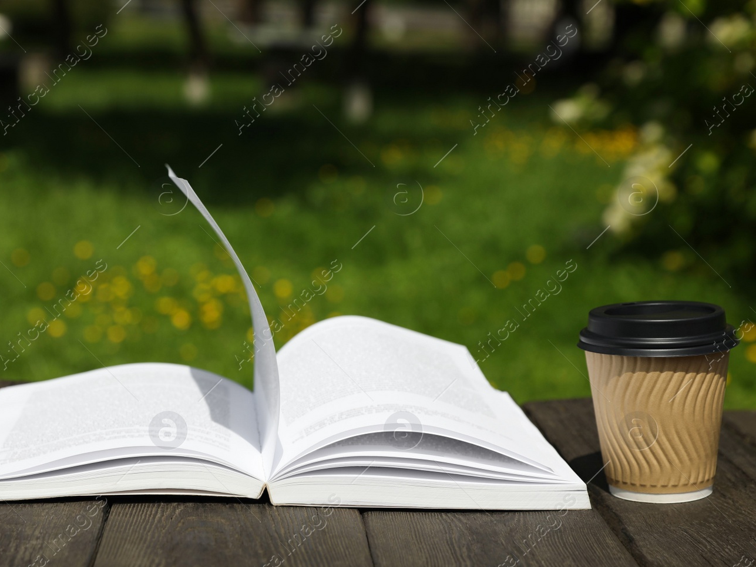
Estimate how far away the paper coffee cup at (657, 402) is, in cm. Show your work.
Opposite edges: (657, 301), (657, 502)
True size ≈ 10.9 cm
Apparent size = 502 - 301 = 201 px
Focal length ≈ 2750 px
Depth = focal length * true size / apparent size = 2750 * 10.9 / 201 = 149.1 cm
